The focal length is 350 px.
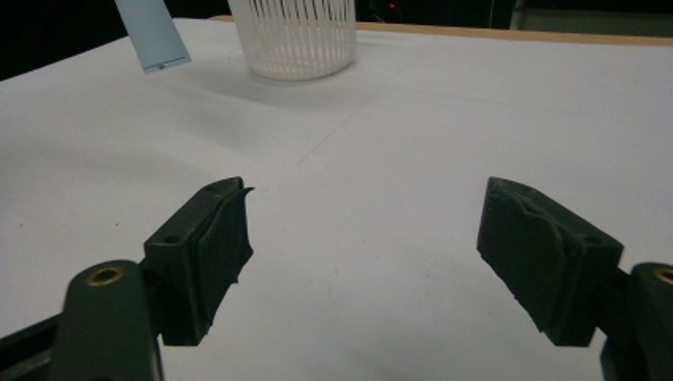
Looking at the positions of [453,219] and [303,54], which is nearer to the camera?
[453,219]

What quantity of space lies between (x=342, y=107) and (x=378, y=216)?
0.445ft

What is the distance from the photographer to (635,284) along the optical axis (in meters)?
0.063

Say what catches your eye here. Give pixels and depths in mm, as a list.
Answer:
- basket [297,35]: 314 mm

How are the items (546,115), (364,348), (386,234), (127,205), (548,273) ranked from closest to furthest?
(548,273) < (364,348) < (386,234) < (127,205) < (546,115)

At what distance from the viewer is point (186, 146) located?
27.8 centimetres

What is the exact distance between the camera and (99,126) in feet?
1.066

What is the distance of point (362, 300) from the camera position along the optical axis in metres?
0.157

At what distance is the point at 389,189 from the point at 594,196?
11.2 centimetres

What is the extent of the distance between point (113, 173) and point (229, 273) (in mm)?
225

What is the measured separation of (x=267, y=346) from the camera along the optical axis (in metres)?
0.146

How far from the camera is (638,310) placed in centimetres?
6.1

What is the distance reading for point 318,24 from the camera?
316 mm

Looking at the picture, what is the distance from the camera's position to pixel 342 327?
0.148m

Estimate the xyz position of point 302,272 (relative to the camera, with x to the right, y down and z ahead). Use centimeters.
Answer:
(-1.6, 4.0, 17.3)

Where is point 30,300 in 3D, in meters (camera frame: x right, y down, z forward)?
(-0.158, 0.057, 0.178)

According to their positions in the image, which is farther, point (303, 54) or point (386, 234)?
point (303, 54)

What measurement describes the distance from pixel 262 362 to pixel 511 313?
0.347 ft
